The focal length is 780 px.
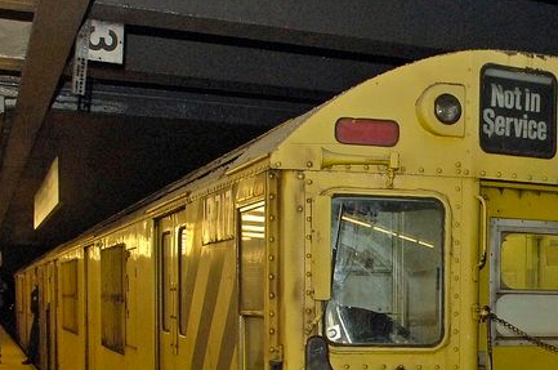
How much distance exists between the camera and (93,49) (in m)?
5.84

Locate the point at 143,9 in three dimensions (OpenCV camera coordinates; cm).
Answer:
(-97, -125, 557)

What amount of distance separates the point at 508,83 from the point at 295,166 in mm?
1213

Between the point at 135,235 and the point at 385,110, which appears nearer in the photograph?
the point at 385,110

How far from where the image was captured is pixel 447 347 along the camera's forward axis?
11.7ft

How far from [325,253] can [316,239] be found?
2.9 inches

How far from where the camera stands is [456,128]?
3.68m

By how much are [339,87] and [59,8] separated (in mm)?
3910

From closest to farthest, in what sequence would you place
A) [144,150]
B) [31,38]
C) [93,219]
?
[31,38]
[144,150]
[93,219]

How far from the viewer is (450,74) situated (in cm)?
373

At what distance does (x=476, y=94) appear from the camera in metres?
3.75

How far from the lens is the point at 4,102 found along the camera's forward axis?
7856 mm

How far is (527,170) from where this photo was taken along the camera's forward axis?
3826 mm

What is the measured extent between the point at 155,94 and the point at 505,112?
18.8 feet

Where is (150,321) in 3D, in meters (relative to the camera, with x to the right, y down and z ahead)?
(-1.02, 1.08, 6.14)

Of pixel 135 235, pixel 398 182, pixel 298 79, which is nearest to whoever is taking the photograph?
pixel 398 182

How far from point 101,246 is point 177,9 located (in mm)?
3959

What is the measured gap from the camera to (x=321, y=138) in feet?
11.6

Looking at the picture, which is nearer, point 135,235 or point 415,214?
point 415,214

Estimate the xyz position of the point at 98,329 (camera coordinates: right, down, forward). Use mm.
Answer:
(-2066, 1654, 8892)

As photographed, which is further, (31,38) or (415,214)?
(31,38)

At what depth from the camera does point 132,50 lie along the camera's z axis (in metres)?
7.30

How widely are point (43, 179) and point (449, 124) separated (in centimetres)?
1132
